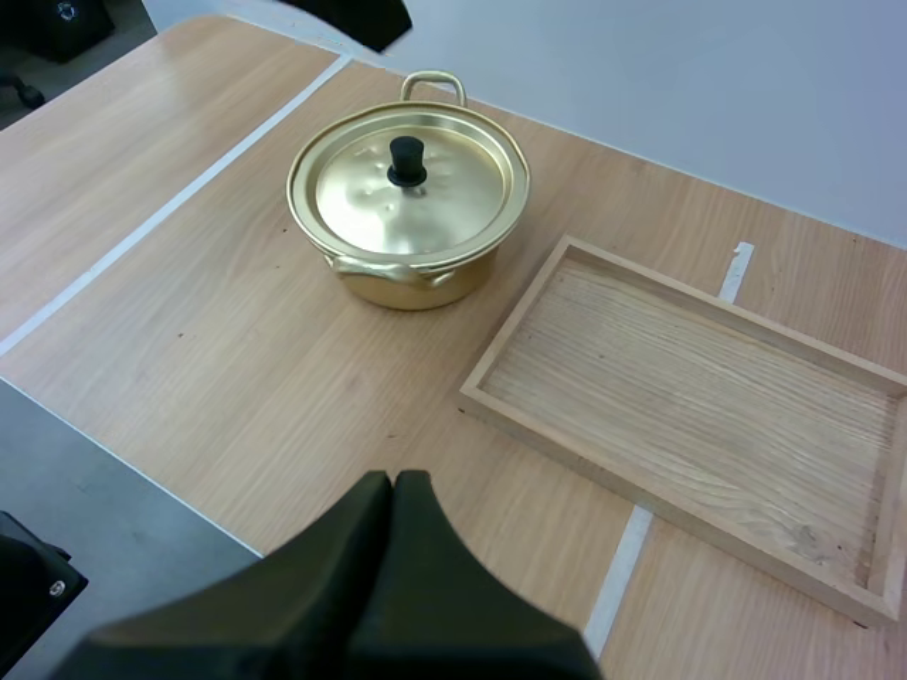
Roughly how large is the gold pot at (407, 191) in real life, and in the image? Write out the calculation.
Actual size ≈ 16.3 cm
Edges: (355, 115), (481, 282)
Apparent size = √((481 − 355)² + (282 − 115)²) = 209 px
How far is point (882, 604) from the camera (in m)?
0.282
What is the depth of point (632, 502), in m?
0.333
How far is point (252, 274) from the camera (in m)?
0.432
